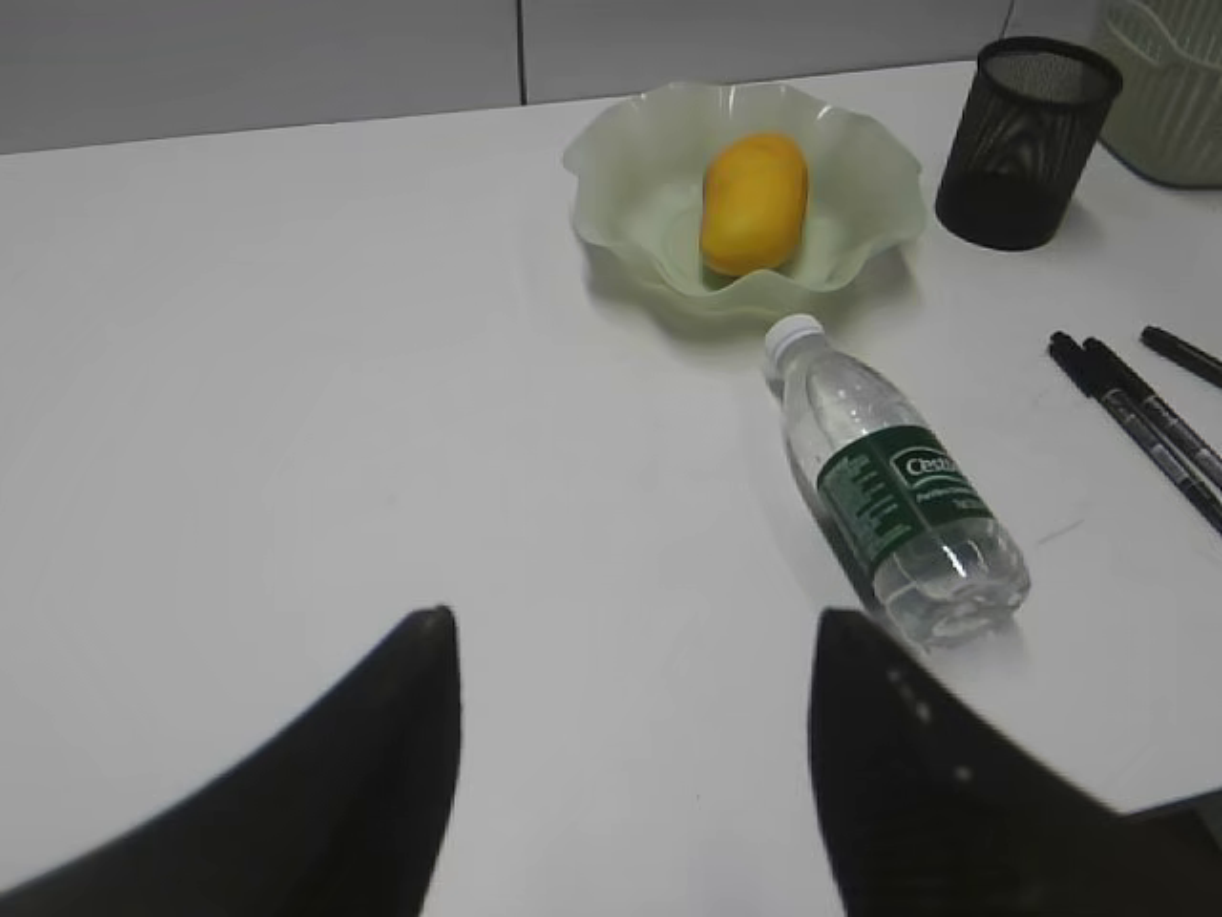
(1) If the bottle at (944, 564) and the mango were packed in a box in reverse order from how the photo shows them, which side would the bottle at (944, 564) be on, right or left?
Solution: left
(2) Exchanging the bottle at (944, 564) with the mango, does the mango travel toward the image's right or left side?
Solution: right
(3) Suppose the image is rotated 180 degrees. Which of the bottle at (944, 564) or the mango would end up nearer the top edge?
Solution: the bottle
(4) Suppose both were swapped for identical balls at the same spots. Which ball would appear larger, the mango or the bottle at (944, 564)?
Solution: the bottle
